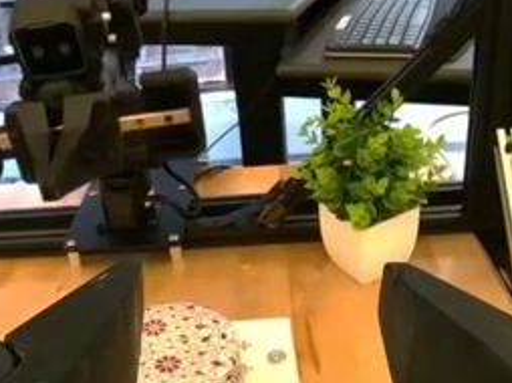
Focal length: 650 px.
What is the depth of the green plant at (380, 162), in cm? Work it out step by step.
True size ≈ 12.0 cm
Opposite edges: (311, 117), (426, 191)
Apparent size = √((426 - 311)² + (191 - 117)²) = 137 px
Depth = focal length · true size / apparent size = 650 · 12.0 / 137 = 56.9 cm
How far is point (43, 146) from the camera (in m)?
0.423
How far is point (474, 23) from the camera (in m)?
0.568
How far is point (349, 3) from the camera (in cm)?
117.8
